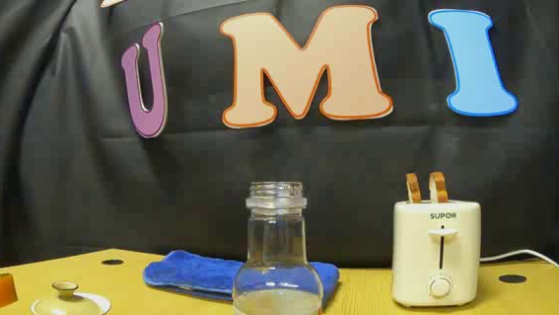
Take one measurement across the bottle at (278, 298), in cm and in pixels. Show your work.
Real size ≈ 5.8 cm
Edges: (232, 302), (324, 296)
Size in the image = √((324 − 232)² + (302 − 296)²) = 92 px
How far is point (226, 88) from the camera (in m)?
0.698
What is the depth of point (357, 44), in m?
0.603
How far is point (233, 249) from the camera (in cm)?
73.2
